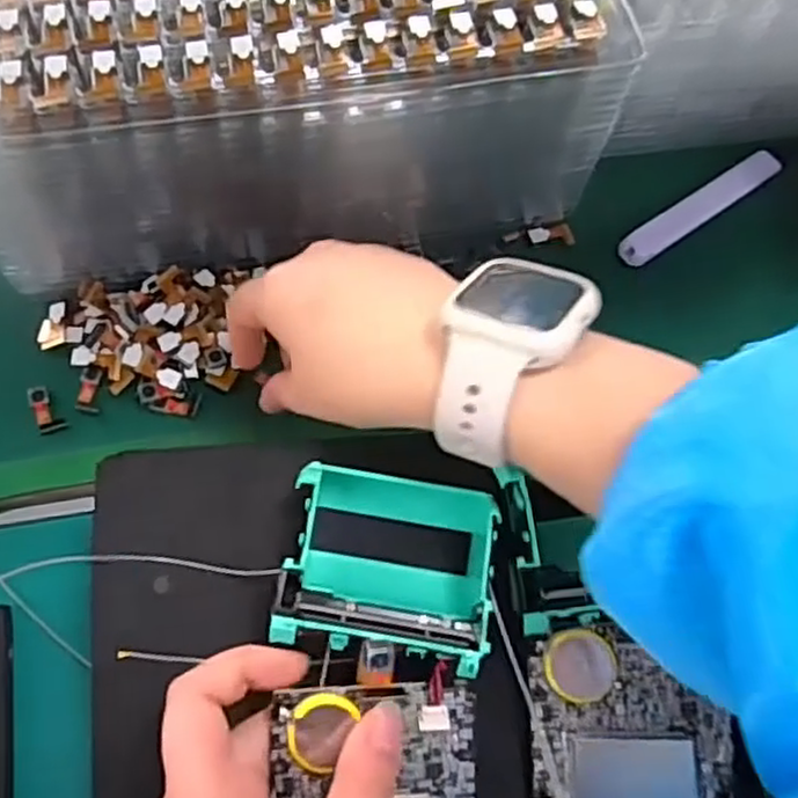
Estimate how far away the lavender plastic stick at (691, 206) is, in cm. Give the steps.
Edge pixels: (620, 259), (778, 158)
Physical size ≈ 9.8 cm
Apparent size = √((778 − 620)² + (259 − 158)²) = 188 px
Focal length ≈ 810 px
Depth = focal length × physical size ÷ apparent size = 810 × 9.8 ÷ 188 = 42.2 cm
